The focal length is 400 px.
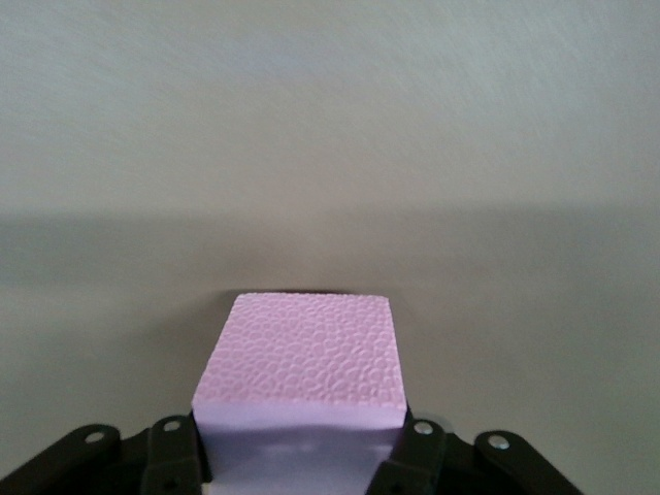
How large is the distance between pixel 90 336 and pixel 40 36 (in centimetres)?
12.1

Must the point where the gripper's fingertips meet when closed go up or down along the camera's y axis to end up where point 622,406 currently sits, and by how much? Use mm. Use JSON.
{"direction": "down", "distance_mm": 22}

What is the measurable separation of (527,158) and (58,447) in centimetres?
19.5

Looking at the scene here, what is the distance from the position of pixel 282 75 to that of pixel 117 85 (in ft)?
0.208

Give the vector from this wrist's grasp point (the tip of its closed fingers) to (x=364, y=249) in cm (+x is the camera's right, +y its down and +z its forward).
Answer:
(2.4, -6.4, 1.5)

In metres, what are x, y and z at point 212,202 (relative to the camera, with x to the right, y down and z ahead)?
(-0.051, -0.021, 0.168)

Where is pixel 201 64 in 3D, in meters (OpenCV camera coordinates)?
(-0.051, -0.073, 0.153)

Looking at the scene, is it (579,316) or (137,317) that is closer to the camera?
(137,317)

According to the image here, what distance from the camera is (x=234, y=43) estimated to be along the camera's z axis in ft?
0.501

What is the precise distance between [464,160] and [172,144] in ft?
0.400

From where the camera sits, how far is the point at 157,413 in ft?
0.621

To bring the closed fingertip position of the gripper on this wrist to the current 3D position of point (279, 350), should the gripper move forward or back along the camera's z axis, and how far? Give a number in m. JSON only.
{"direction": "back", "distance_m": 0.039}

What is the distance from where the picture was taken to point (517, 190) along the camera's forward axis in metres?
0.178

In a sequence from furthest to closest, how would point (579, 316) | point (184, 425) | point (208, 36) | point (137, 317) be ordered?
point (579, 316) → point (137, 317) → point (208, 36) → point (184, 425)

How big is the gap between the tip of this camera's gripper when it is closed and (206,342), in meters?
0.055

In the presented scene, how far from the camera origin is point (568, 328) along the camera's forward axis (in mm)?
199

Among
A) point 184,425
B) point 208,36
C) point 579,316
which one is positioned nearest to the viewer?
point 184,425

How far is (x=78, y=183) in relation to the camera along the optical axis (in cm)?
16.1

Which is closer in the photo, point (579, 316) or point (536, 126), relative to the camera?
point (536, 126)

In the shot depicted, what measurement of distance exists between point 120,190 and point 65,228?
0.094 feet

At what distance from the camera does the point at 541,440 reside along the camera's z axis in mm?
216

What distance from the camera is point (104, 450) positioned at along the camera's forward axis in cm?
10.2

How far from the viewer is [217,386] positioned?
112mm

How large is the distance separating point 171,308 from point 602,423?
234 mm

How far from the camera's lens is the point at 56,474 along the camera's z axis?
91mm

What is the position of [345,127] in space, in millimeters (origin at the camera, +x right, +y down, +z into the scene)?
(5, -51, 164)
